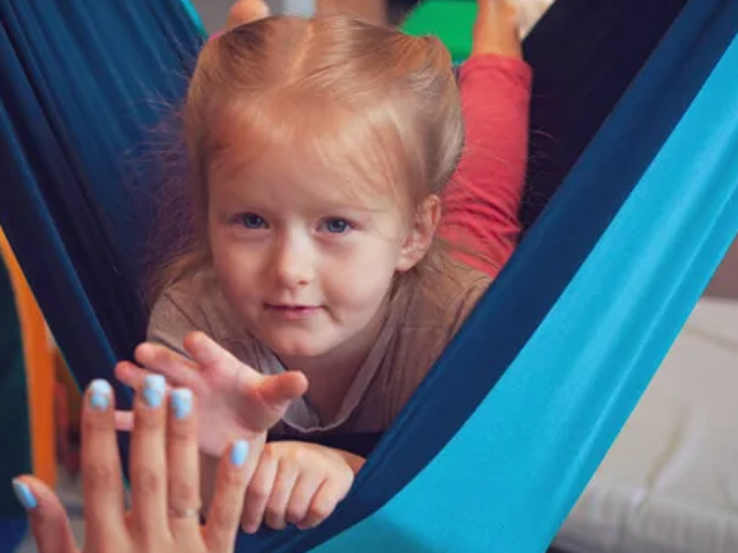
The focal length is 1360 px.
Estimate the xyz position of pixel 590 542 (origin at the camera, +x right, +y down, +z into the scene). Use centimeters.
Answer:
(32, 38, 196)

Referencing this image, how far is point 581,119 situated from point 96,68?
486 mm

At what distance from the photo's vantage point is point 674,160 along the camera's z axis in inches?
40.3

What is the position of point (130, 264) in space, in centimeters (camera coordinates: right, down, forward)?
(-21, -1, 118)

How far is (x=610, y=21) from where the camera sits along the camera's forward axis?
4.63ft

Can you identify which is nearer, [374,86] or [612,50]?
[374,86]

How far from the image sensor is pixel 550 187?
1.34 metres

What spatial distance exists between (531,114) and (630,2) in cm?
15

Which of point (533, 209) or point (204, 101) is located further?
point (533, 209)

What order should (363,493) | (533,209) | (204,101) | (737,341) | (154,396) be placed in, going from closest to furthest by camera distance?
(154,396) → (363,493) → (204,101) → (533,209) → (737,341)

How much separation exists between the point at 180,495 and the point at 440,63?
1.64ft

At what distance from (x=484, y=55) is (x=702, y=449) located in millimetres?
779

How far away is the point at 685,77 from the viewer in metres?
1.07

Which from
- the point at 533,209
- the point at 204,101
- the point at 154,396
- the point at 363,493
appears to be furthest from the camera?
the point at 533,209

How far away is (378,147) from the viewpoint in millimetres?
1029

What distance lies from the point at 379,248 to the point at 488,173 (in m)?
0.33

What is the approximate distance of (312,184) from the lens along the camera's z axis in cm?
98

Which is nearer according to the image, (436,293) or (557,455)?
(557,455)

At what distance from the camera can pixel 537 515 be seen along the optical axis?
0.98 m

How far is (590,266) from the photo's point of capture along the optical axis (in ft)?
3.20

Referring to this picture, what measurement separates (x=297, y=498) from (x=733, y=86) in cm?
47

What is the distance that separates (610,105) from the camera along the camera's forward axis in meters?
1.34

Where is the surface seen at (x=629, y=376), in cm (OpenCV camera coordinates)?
(20, 8, 103)
